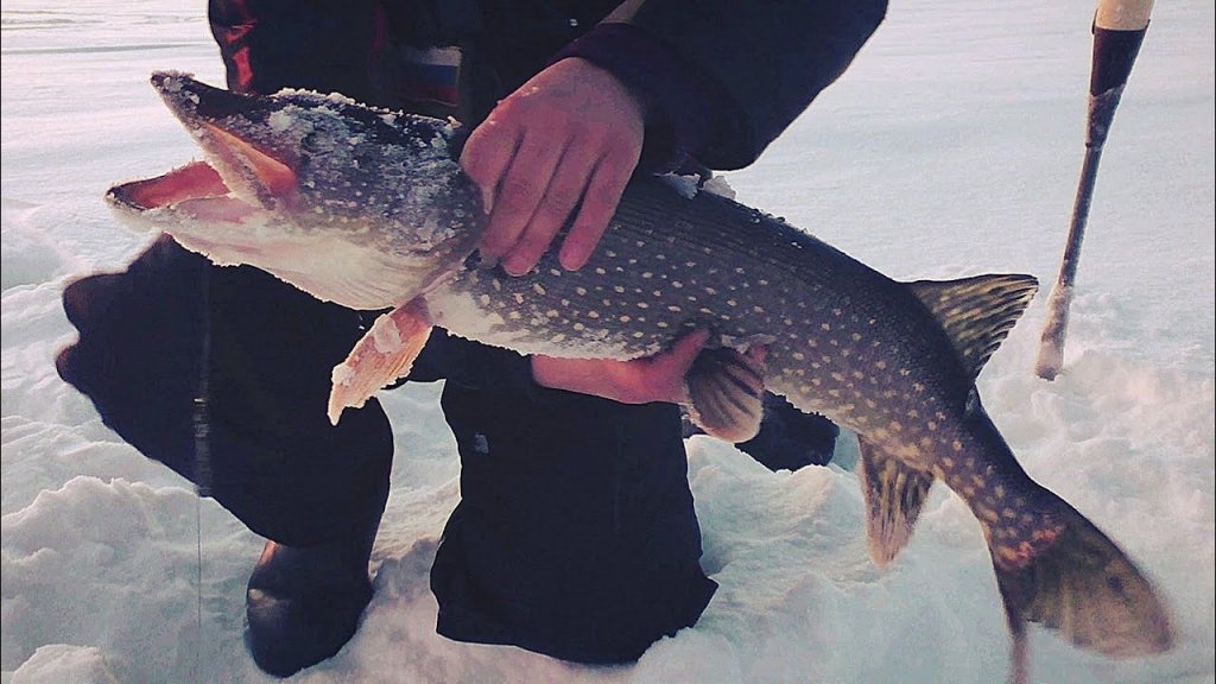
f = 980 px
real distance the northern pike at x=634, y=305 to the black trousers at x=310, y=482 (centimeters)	35.5
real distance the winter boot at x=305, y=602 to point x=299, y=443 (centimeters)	13.0
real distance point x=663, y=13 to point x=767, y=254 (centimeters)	17.2
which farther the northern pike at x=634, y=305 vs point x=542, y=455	point x=542, y=455
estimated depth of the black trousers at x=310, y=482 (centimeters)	82.5
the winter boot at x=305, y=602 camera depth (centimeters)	79.8
